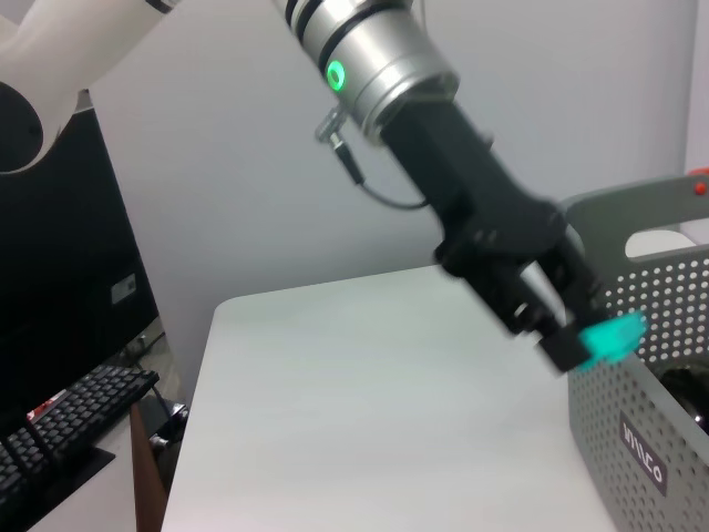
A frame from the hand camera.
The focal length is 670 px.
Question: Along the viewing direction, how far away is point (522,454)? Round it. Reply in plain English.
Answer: Depth: 0.54 meters.

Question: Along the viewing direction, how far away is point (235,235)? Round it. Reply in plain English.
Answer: Depth: 0.91 meters.

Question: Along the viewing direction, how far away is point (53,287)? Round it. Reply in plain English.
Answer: Depth: 0.89 meters.

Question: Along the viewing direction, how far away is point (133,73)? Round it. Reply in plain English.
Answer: Depth: 0.81 meters.

